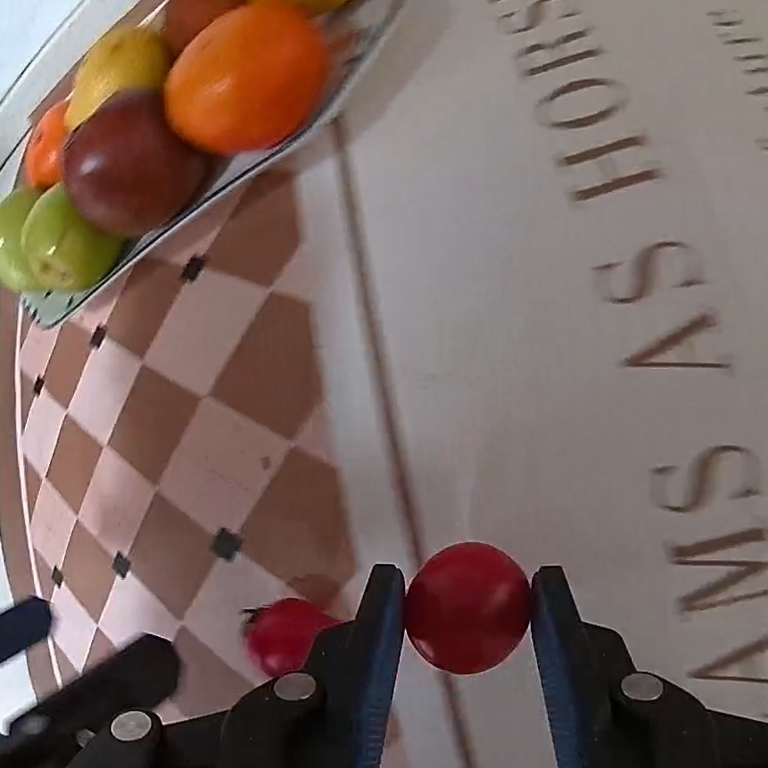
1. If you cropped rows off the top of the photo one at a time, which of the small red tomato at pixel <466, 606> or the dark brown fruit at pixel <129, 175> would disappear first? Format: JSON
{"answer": "the dark brown fruit"}
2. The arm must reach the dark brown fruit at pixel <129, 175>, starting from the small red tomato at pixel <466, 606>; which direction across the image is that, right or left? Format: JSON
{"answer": "left"}
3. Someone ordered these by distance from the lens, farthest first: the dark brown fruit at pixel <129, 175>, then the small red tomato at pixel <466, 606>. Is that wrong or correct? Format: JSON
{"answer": "correct"}
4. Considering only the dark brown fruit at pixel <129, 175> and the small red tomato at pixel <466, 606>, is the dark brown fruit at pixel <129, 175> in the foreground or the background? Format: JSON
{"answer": "the background"}
